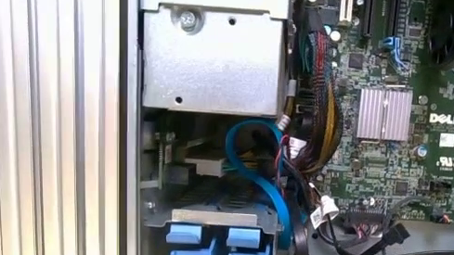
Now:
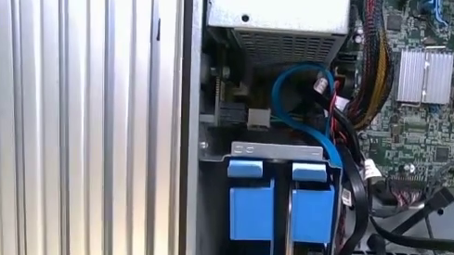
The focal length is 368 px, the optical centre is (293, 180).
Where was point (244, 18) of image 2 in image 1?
[178, 99]
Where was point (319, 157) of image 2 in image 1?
[254, 224]
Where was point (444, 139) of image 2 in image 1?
[403, 174]
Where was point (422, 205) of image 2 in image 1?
[381, 236]
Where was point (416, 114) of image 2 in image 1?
[376, 149]
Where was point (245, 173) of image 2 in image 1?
[183, 240]
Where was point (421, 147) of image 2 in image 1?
[380, 182]
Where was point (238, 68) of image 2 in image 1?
[185, 127]
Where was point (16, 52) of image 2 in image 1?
out of view
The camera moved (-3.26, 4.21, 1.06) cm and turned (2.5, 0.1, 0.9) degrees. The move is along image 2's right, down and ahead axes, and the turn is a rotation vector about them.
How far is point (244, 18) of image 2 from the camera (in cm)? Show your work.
In image 1: (178, 99)
Lens distortion: small
Without the rotation = (178, 99) rotated by (-2.5, -0.1, -0.9) degrees = (177, 117)
Disparity in y = 117 − 18 = 99 px
Pixels from centre = 117 − 180 = -63 px
Depth = (focal length × move down − pixels from centre × move ahead) ÷ disparity = (368 × 4.21 − (-63) × 1.06) ÷ 99 = (1549.28 − (-66.78)) ÷ 99 = 1616.06 ÷ 99 = 16.3 cm
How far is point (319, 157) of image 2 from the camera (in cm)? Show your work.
In image 1: (254, 224)
Lens distortion: small
Without the rotation = (254, 224) rotated by (-2.5, -0.1, -0.9) degrees = (254, 241)
Disparity in y = 241 − 157 = 84 px
Pixels from centre = 241 − 180 = 61 px
Depth = (focal length × move down − pixels from centre × move ahead) ÷ disparity = (368 × 4.21 − 61 × 1.06) ÷ 84 = (1549.28 − 64.66) ÷ 84 = 1484.62 ÷ 84 = 17.7 cm
